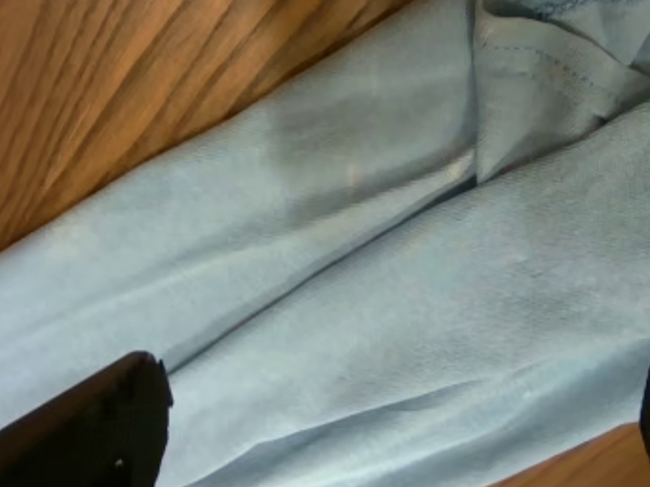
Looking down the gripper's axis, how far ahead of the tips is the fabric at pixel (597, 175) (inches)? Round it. 3 inches
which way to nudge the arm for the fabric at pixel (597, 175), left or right right
